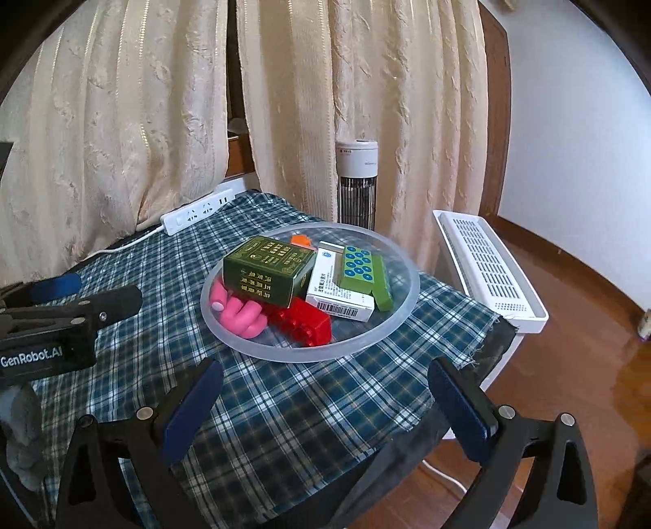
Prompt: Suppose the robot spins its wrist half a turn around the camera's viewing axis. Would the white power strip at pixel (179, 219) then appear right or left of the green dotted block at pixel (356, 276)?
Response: right

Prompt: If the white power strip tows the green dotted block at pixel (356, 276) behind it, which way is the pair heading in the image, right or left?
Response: left

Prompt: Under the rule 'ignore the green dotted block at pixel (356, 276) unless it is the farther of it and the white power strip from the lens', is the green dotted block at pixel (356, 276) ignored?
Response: yes

